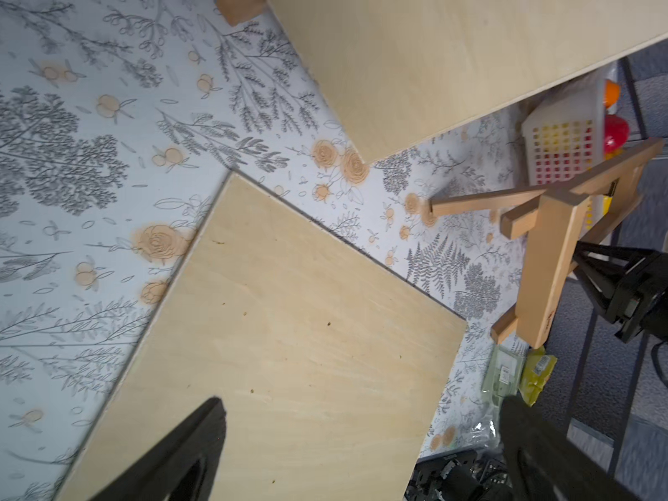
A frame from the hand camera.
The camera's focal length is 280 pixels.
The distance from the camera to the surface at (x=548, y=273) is 25.0 cm.
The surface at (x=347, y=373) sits 36.3 cm from the camera.
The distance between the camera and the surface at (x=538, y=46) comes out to 16.5 cm.
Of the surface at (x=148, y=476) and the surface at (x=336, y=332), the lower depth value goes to the surface at (x=148, y=476).
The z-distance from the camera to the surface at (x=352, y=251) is 33.8 cm.
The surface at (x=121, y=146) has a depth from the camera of 22.5 cm.
